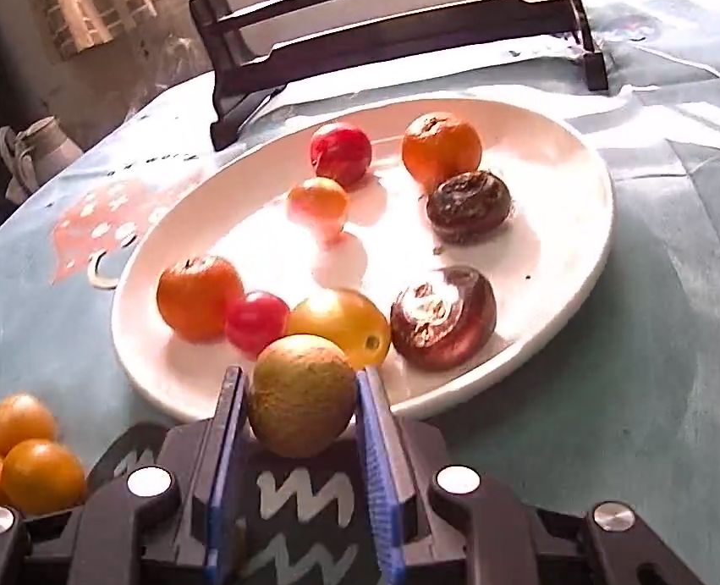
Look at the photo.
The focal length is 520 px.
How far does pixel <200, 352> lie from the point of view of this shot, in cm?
About 24.2 cm from the camera.
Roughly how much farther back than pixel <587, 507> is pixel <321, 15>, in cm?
Pixel <321, 15> sits 87.0 cm further back.
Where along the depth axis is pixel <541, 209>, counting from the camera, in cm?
24.8 cm.
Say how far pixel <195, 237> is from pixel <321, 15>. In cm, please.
I'd say 89.8 cm.
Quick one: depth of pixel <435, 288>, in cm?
I'd say 19.7 cm.
